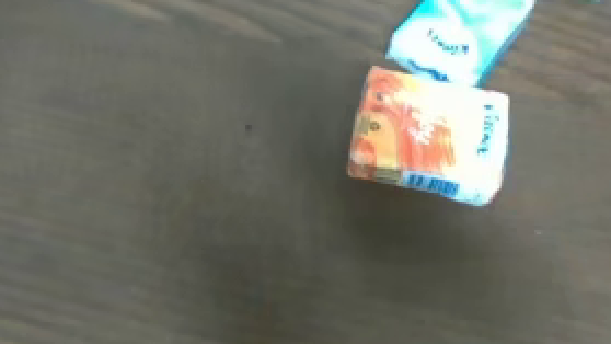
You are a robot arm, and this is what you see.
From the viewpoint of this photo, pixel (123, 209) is three hundred forty-five millimetres away.
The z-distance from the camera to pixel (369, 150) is three hundred thirty-six millimetres.
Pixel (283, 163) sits three hundred fifty-nine millimetres from the camera.
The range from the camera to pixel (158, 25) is three hundred ninety-one millimetres.
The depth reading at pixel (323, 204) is three hundred fifty-one millimetres.
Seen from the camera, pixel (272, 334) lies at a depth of three hundred twenty-three millimetres.
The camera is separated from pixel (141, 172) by three hundred fifty-four millimetres.
